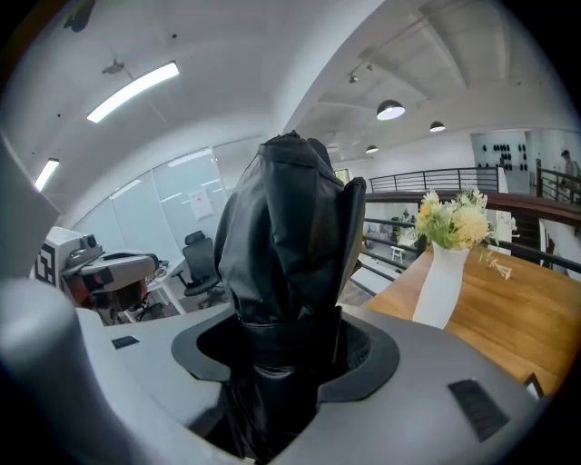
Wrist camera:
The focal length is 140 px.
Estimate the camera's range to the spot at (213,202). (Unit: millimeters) Around 2007 millimeters.
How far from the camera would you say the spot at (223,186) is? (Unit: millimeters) Around 2038 millimeters.
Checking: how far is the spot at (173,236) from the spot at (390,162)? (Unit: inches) Around 330.4 inches.
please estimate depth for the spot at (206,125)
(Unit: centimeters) Around 169.7 centimeters.
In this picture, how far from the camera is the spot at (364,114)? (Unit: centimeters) Around 361.4 centimeters.
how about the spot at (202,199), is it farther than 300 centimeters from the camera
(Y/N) N.
